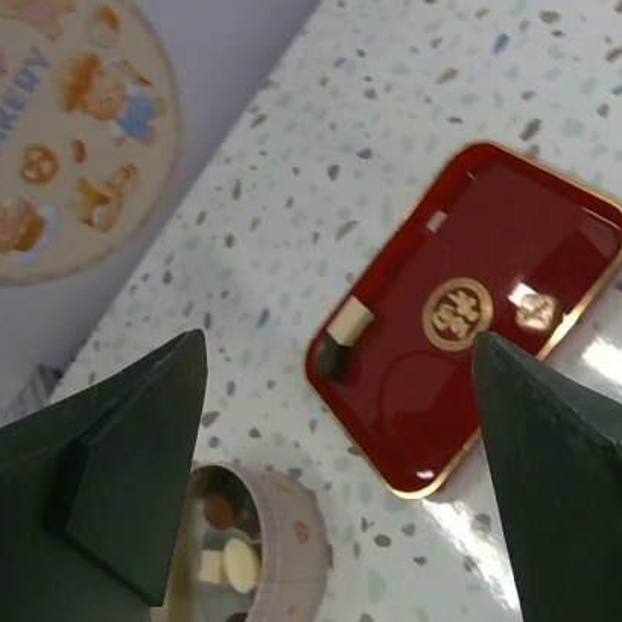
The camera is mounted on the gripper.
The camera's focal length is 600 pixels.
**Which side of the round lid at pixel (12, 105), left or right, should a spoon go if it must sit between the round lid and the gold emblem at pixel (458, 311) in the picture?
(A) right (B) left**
A

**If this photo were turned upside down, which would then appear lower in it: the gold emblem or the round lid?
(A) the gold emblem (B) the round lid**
B

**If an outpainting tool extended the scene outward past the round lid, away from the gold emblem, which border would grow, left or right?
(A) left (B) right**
A

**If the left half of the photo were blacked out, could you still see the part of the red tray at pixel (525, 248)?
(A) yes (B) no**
A

